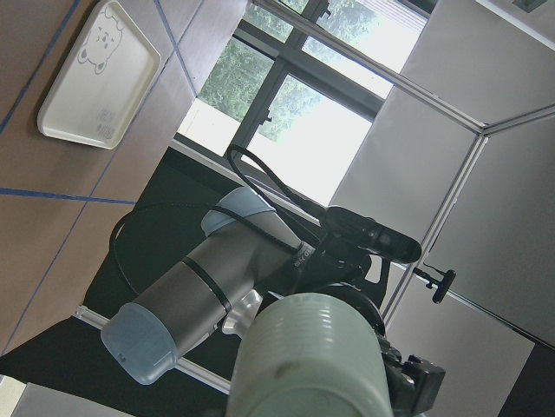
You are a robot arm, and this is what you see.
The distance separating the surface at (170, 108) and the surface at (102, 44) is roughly 50cm.
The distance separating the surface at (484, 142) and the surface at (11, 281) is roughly 139cm.
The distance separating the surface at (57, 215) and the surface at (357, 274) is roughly 65cm.
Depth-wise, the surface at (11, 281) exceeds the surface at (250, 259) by 27cm.
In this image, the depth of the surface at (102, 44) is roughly 62cm.
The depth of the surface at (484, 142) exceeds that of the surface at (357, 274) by 97cm.
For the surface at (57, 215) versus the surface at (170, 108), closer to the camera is the surface at (57, 215).
